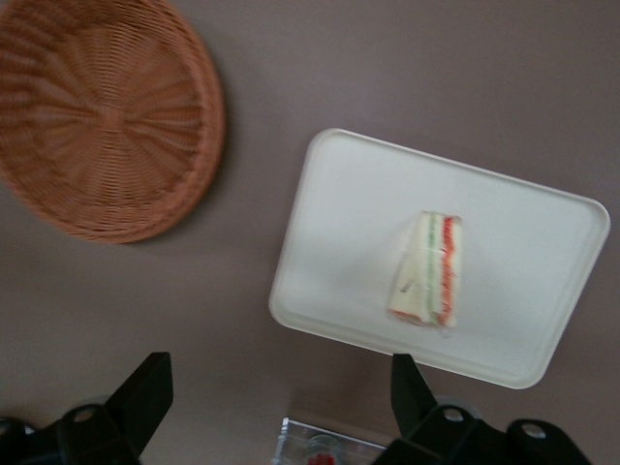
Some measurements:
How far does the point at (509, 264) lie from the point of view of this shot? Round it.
Approximately 0.48 m.
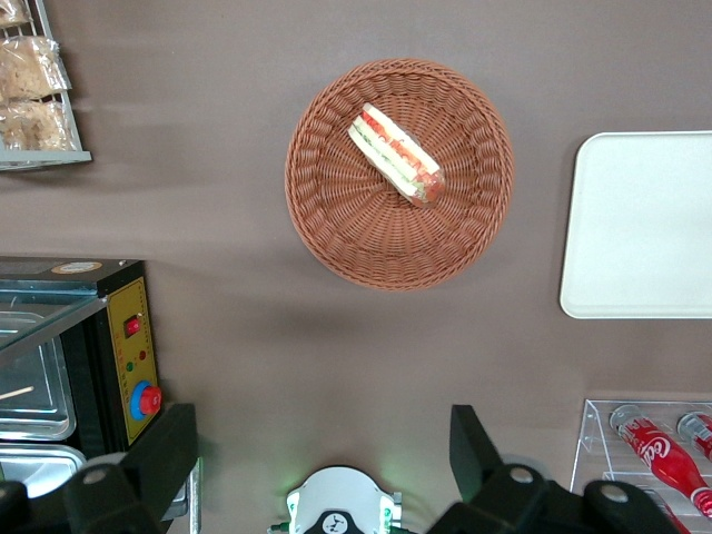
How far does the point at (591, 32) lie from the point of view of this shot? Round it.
Approximately 0.54 m.
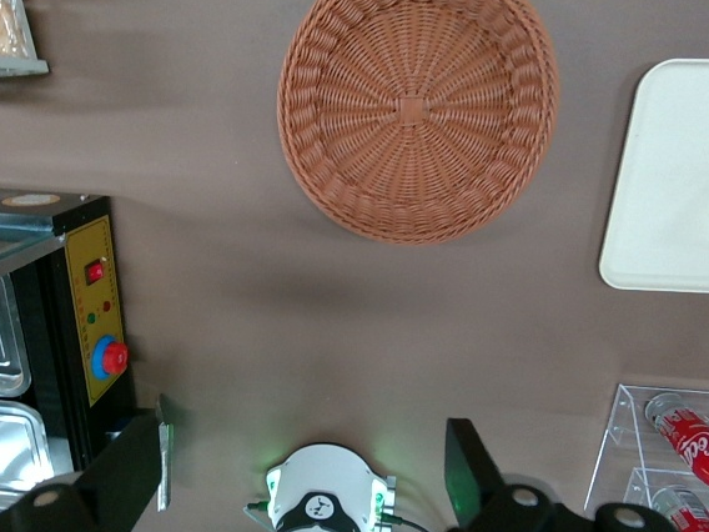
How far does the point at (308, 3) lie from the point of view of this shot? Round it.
Approximately 0.53 m.
